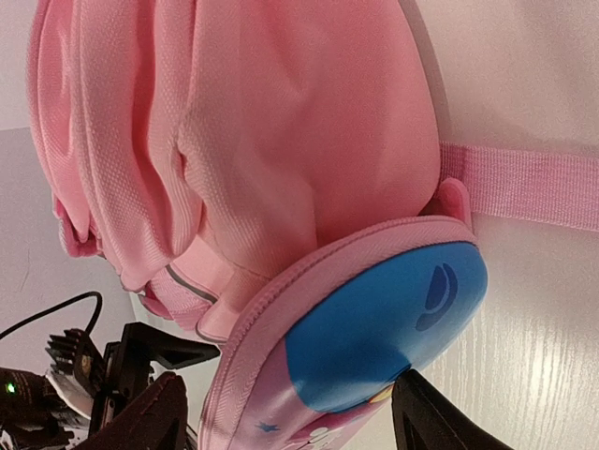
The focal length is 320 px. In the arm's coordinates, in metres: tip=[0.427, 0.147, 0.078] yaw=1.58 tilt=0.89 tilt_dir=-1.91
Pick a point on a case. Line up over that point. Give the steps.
Case: pixel (374, 328)
Spot straight below the gripper: (299, 387)
Error right in the image ≈ 0.017 m
Error up in the image ≈ 0.024 m
Image right, in the arm's axes = (cos(yaw), sin(yaw)) = (cos(1.58), sin(1.58)) = (-0.009, 1.000)
Image up, in the arm's axes = (-sin(yaw), cos(yaw)) = (-1.000, -0.009)
Move = error right × image right + error up × image up = 0.017 × (-0.009, 1.000) + 0.024 × (-1.000, -0.009) = (-0.024, 0.017) m
Goal = tip + move = (0.427, 0.147) + (-0.024, 0.017) = (0.403, 0.164) m
Length of the move = √((-0.024)² + 0.017²) = 0.029 m
Lined up already (within 0.02 m)? 0.029 ≥ 0.02, so no
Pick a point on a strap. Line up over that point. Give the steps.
Strap: pixel (534, 187)
Spot straight below the gripper: (299, 387)
Error right in the image ≈ 0.047 m
Error up in the image ≈ 0.063 m
Image right, in the arm's axes = (cos(yaw), sin(yaw)) = (cos(1.58), sin(1.58)) = (-0.009, 1.000)
Image up, in the arm's axes = (-sin(yaw), cos(yaw)) = (-1.000, -0.009)
Move = error right × image right + error up × image up = 0.047 × (-0.009, 1.000) + 0.063 × (-1.000, -0.009) = (-0.063, 0.046) m
Goal = tip + move = (0.427, 0.147) + (-0.063, 0.046) = (0.364, 0.193) m
Length of the move = √((-0.063)² + 0.046²) = 0.078 m
Lined up already (within 0.02 m)? 0.078 ≥ 0.02, so no
